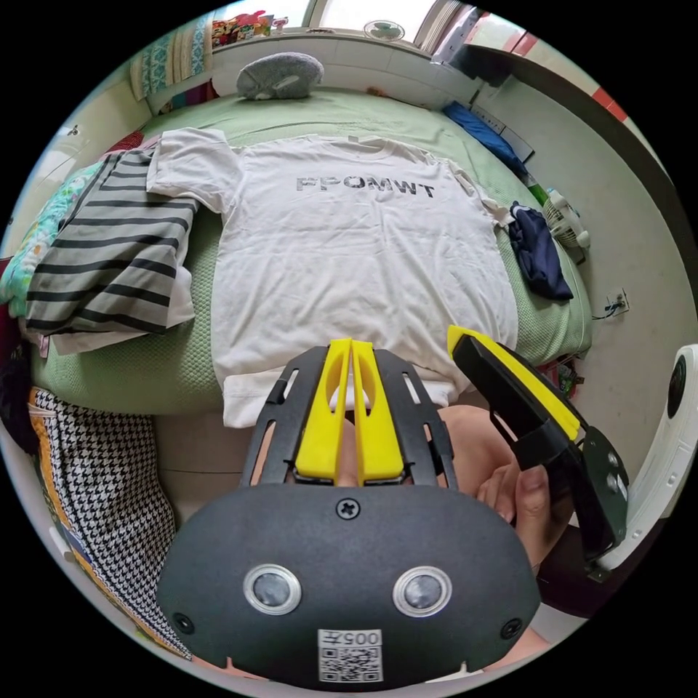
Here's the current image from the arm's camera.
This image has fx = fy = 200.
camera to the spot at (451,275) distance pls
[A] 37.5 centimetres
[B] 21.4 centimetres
A
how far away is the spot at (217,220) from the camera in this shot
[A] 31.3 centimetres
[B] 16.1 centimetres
A
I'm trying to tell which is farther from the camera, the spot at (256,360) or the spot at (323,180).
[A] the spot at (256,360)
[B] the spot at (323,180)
B
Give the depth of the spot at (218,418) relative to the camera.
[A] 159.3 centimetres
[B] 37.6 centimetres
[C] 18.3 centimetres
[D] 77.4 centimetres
D
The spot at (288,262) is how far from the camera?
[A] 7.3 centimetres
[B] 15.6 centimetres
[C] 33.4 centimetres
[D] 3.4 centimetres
C
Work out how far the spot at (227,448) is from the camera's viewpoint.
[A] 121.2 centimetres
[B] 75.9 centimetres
B
